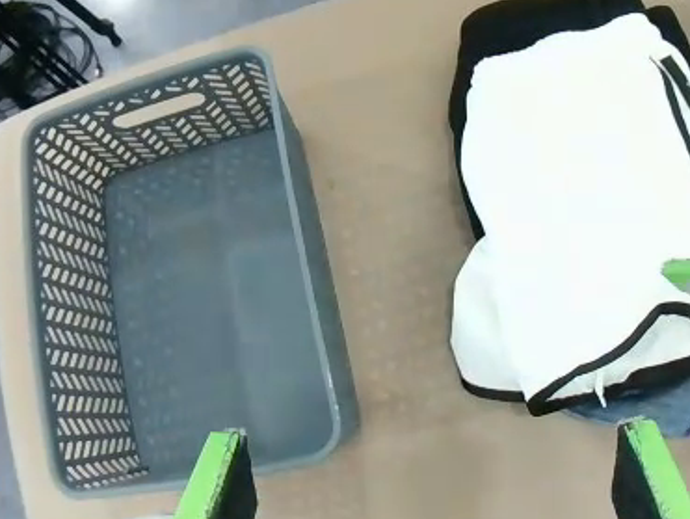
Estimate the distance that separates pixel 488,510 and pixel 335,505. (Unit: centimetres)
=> The distance is about 12.3 cm.
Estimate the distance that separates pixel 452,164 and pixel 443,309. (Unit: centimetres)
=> The distance is about 12.5 cm.
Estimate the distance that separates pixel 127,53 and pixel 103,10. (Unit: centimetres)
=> The distance is about 19.8 cm.
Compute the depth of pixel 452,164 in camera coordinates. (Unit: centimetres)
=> Pixel 452,164 sits about 56.5 cm away.
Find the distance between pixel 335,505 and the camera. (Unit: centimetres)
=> 52.4 cm.
